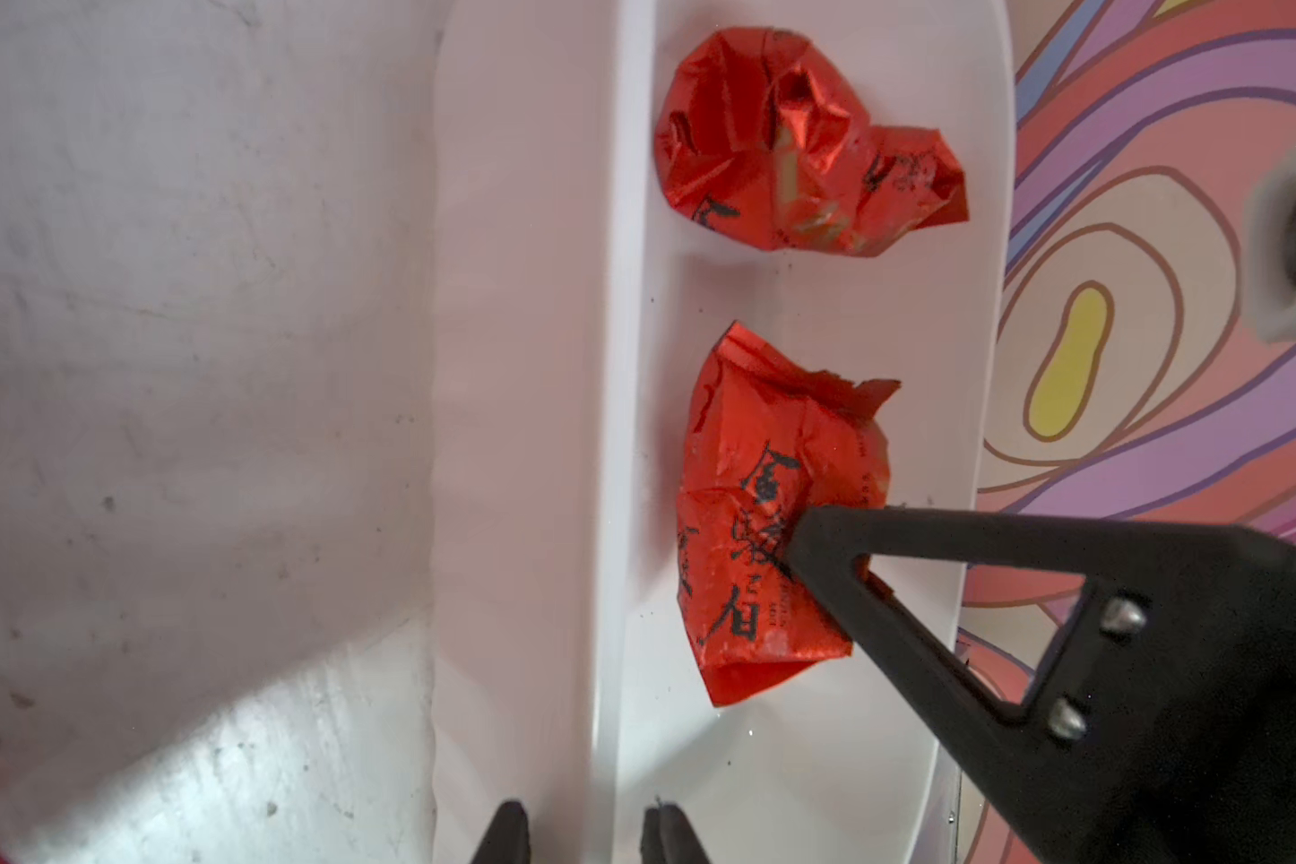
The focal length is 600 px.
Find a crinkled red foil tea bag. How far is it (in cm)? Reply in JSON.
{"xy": [776, 165], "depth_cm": 14.2}
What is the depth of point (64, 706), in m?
0.091
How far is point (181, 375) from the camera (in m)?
0.096
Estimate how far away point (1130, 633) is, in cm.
11.6
